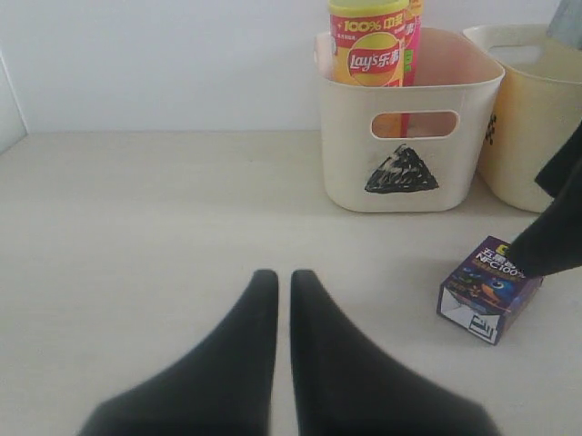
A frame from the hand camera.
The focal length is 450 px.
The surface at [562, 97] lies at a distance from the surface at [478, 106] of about 7 centimeters.
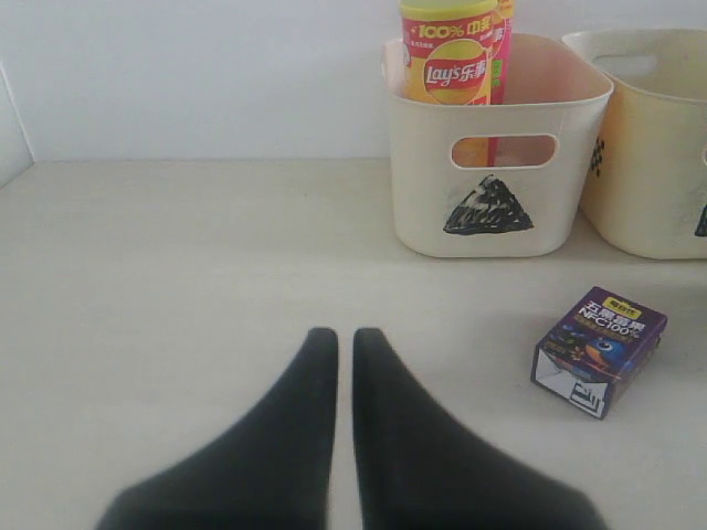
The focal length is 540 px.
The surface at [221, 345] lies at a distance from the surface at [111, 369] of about 8 centimeters.
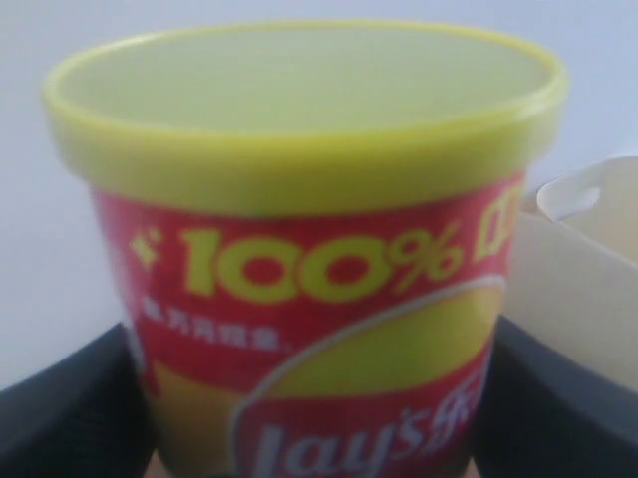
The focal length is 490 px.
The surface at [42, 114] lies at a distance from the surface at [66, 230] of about 7 centimeters.
